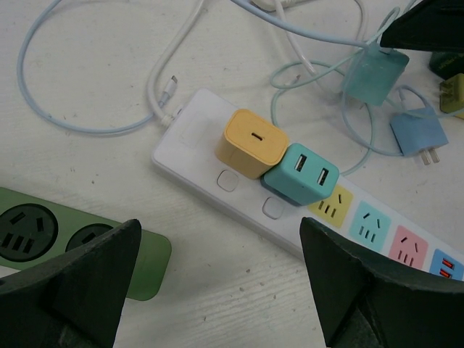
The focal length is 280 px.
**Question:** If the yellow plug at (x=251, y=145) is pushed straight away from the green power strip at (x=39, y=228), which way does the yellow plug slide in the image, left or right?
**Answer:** right

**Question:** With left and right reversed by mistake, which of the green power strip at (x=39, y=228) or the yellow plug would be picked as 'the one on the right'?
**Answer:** the green power strip

